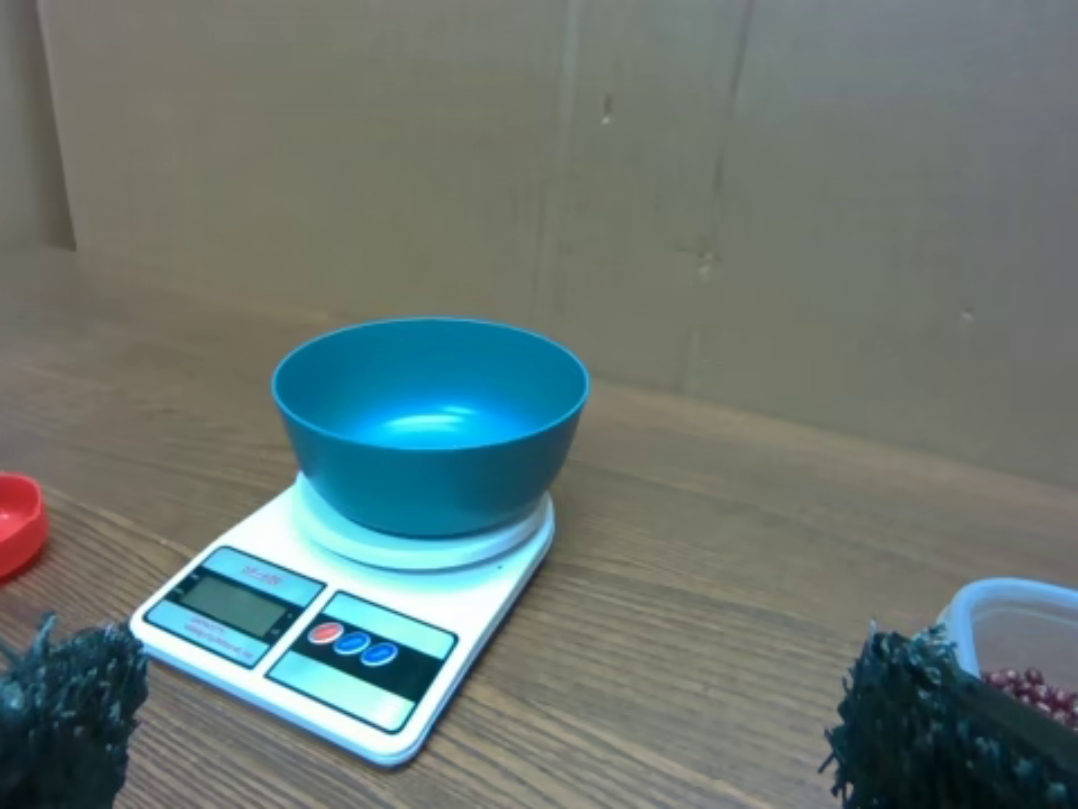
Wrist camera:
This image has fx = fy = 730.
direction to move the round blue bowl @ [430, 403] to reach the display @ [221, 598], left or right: left
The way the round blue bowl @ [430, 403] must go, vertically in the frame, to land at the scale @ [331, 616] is down.
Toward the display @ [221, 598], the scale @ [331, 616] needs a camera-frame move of 5.4 centimeters to the left, 0.6 centimeters up and 0.8 centimeters forward.
